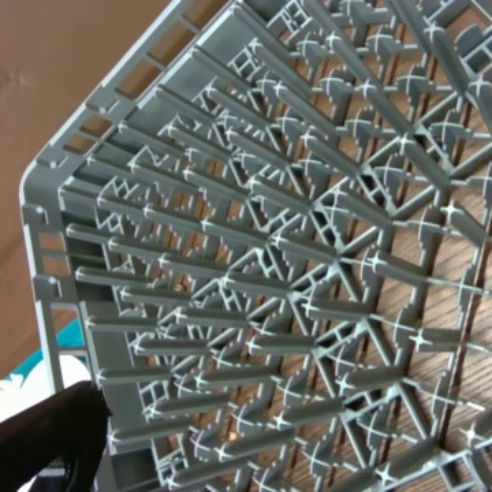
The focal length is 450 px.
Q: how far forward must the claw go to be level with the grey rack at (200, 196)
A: Around 370 mm.
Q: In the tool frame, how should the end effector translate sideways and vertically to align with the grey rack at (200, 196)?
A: Left: 120 mm, down: 76 mm.
